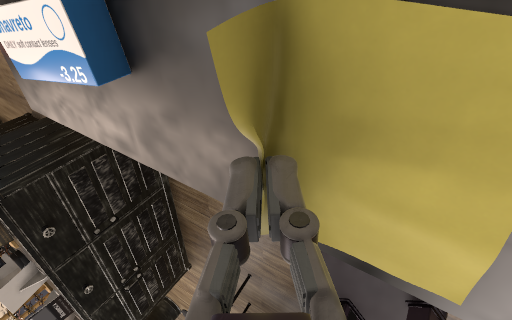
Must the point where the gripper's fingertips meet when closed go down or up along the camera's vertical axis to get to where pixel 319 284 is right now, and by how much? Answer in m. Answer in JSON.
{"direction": "down", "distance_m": 0.022}

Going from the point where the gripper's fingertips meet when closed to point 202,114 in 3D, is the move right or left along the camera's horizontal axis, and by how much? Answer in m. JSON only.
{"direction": "left", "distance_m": 0.036}

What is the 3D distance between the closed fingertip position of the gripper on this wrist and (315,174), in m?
0.043

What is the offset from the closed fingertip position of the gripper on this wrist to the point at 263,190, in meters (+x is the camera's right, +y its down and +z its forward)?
(0.000, 0.003, 0.008)

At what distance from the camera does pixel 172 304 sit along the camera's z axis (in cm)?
384.6

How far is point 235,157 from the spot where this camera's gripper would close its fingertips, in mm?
65

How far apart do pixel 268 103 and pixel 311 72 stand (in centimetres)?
2.6

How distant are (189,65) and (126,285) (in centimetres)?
234.1

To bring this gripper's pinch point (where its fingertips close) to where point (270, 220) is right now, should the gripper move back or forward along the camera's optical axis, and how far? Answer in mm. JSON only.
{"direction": "back", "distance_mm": 21}

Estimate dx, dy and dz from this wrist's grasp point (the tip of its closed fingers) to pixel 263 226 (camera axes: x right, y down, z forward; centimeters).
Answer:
(0.1, 2.6, 4.0)

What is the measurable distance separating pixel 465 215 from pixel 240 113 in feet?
0.334

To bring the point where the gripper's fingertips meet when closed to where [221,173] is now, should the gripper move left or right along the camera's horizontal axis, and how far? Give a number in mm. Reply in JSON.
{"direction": "left", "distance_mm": 27}

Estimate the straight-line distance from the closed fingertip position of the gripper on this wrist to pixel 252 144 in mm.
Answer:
51

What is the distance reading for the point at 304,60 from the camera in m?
0.119

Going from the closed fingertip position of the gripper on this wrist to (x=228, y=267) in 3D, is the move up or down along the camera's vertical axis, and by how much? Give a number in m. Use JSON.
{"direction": "down", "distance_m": 0.020}

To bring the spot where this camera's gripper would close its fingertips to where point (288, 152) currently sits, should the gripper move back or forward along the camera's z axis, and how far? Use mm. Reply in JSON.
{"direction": "forward", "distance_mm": 23}

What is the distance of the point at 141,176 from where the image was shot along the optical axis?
1.867 metres

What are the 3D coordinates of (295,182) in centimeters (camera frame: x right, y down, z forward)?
(1.5, 0.8, 10.9)

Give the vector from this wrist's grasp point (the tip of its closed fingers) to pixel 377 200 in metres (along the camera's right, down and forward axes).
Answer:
(0.055, 0.009, 0.020)

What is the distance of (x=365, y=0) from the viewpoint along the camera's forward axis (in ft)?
0.324
